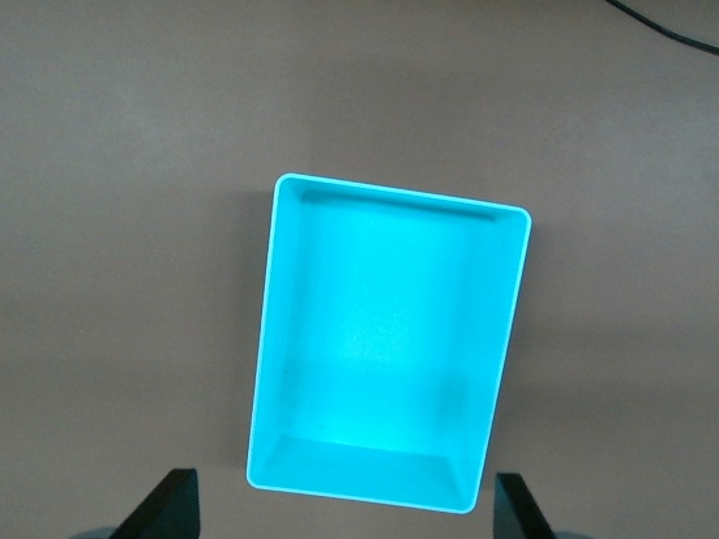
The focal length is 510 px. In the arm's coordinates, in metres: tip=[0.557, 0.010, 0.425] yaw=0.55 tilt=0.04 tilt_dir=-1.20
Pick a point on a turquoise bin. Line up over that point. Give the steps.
Turquoise bin: pixel (394, 283)
Where the gripper would land: (374, 294)
Gap right in the picture ≈ 0.023 m
Gap up in the picture ≈ 0.011 m
Picture right, in the arm's axes = (cos(yaw), sin(yaw)) = (cos(0.55), sin(0.55)) = (0.853, 0.523)
Picture up, in the arm's axes = (-sin(yaw), cos(yaw)) = (-0.523, 0.853)
Move = gap right × picture right + gap up × picture up = 0.023 × (0.853, 0.523) + 0.011 × (-0.523, 0.853) = (0.014, 0.021) m
New position = tip + move = (0.557, 0.010) + (0.014, 0.021) = (0.571, 0.031) m
Length of the move = √(0.014² + 0.021²) = 0.025 m
Lined up before the move (within 0.02 m)? 0.025 ≥ 0.02, so no
